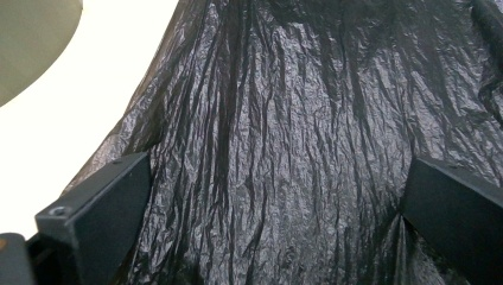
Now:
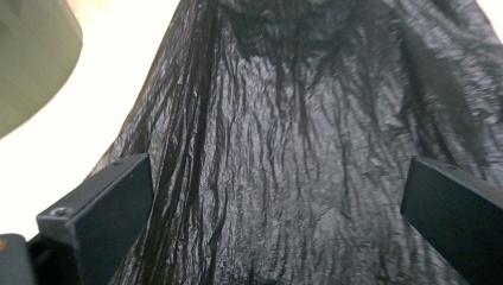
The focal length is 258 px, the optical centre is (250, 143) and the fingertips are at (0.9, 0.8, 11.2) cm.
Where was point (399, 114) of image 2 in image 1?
[479, 96]
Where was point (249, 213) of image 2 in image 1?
[295, 216]
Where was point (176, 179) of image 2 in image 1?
[198, 170]
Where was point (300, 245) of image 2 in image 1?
[364, 261]
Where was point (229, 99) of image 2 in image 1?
[264, 71]
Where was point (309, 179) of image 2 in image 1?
[370, 174]
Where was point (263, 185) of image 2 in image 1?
[313, 180]
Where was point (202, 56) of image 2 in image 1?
[229, 20]
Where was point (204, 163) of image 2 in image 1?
[234, 149]
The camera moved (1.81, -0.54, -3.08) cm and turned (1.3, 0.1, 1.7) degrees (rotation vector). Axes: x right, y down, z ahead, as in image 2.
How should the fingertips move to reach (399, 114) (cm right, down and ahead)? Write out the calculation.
Same point in image 1: (479, 96)
Lens distortion: small
With the camera's turn undone = (479, 96) rotated by (-1.3, -0.1, -1.7) degrees = (476, 95)
Disparity in x = 476 − 399 = 77 px
Pixels from centre = 476 − 250 = 226 px
Depth = (focal length × move right − pixels from centre × move ahead) ÷ disparity = (258 × 1.81 − 226 × (-3.08)) ÷ 77 = (466.98 − (-696.08)) ÷ 77 = 1163.06 ÷ 77 = 15.1 cm
Right of the camera = (x − centre x) × depth ÷ focal length = (399 − 250) × 15.1 ÷ 258 = 8.7 cm
Down from the camera = (y − centre y) × depth ÷ focal length = (114 − 143) × 15.1 ÷ 258 = -1.7 cm
From the fingertips = (right, down, depth) − fingertips = (8.7, -1.7, 15.1) − (0.9, 0.8, 11.2) = (7.8, -2.5, 3.9) cm
Would the fingertips close on that exact spot? no
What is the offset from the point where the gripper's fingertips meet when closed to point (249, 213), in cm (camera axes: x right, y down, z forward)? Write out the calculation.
Same point in image 1: (295, 216)
Lens distortion: small
With the camera's turn undone = (295, 216) rotated by (-1.3, -0.1, -1.7) degrees = (297, 221)
Disparity in x = 297 − 249 = 48 px
Pixels from centre = 297 − 250 = 47 px
Depth = (focal length × move right − pixels from centre × move ahead) ÷ disparity = (258 × 1.81 − 47 × (-3.08)) ÷ 48 = (466.98 − (-144.76)) ÷ 48 = 611.74 ÷ 48 = 12.7 cm
Right of the camera = (x − centre x) × depth ÷ focal length = (249 − 250) × 12.7 ÷ 258 = 0.0 cm
Down from the camera = (y − centre y) × depth ÷ focal length = (213 − 143) × 12.7 ÷ 258 = 3.4 cm
From the fingertips = (right, down, depth) − fingertips = (0.0, 3.4, 12.7) − (0.9, 0.8, 11.2) = (-0.9, 2.6, 1.5) cm
Would the fingertips close on that exact spot? no
